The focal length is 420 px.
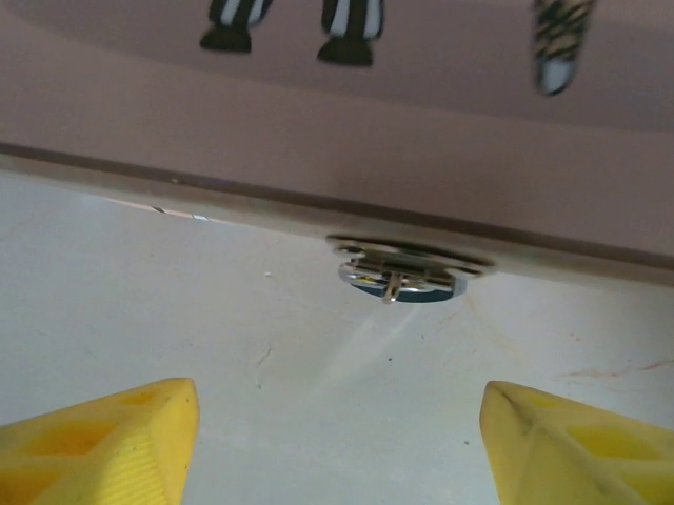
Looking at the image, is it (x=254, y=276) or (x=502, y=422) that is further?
(x=254, y=276)

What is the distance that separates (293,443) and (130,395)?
0.249ft

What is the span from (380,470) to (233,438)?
0.166 feet

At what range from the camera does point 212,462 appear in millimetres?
141

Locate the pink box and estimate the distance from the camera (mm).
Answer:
[421, 127], 50 mm

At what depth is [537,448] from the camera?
68mm

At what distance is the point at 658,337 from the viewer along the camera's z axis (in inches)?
4.92

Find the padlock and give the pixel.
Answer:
(401, 275)

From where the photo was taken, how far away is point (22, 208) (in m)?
0.149

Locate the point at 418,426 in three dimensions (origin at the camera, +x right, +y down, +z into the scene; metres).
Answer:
(0.027, 0.056, 0.133)

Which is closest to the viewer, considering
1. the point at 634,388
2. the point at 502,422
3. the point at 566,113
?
the point at 566,113

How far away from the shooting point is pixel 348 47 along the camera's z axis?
5.0 cm

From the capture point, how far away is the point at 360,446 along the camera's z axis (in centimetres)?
13.5

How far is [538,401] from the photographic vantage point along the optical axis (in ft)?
0.246

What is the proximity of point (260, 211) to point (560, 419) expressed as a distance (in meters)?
0.059

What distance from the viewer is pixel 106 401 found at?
72 millimetres

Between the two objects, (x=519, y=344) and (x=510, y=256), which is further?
(x=519, y=344)

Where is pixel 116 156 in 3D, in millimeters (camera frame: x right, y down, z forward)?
(-29, -13, 55)

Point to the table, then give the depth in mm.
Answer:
(212, 316), 141 mm

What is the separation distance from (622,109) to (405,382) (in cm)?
10.5
